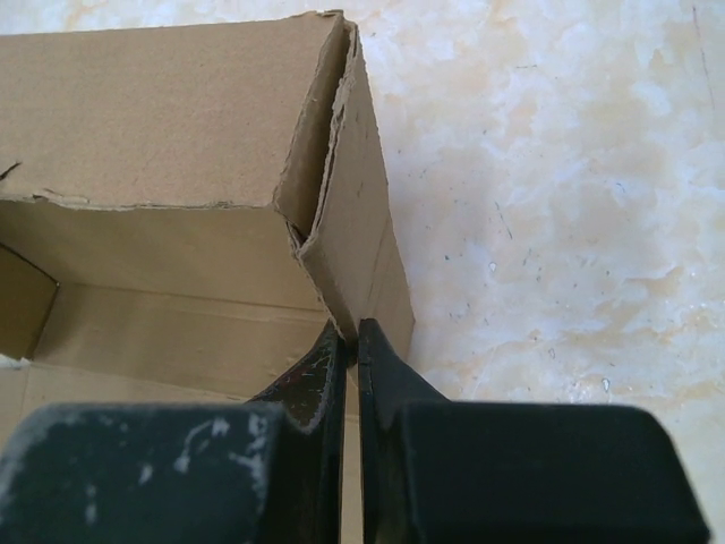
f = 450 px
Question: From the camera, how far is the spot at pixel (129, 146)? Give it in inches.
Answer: Roughly 4.0 inches.

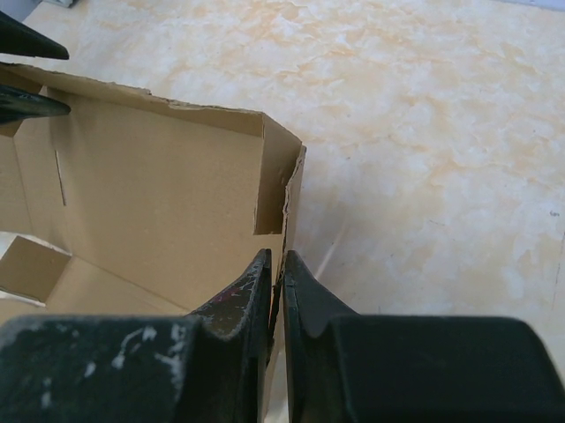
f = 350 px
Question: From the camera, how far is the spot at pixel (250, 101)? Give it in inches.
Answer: Roughly 15.9 inches.

